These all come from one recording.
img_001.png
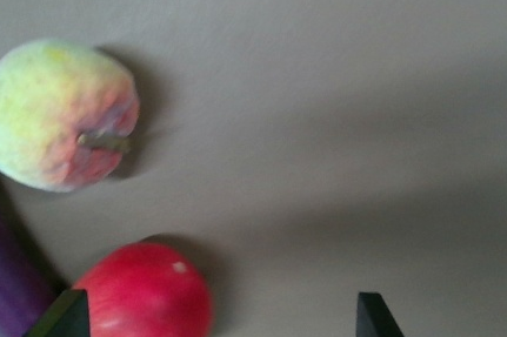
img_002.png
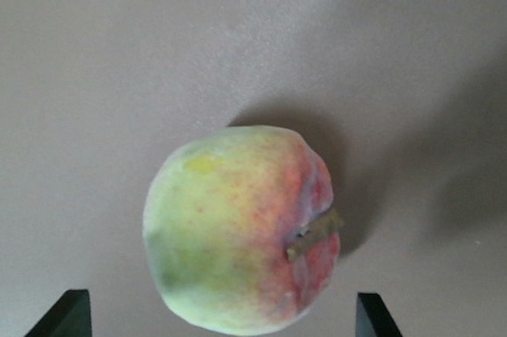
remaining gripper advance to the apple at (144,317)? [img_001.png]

Approximately 0.055 m.

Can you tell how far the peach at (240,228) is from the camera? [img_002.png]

Approximately 0.147 m.

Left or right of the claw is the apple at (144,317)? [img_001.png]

Left.

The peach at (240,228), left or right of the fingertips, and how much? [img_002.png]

Right: 0.005 m.

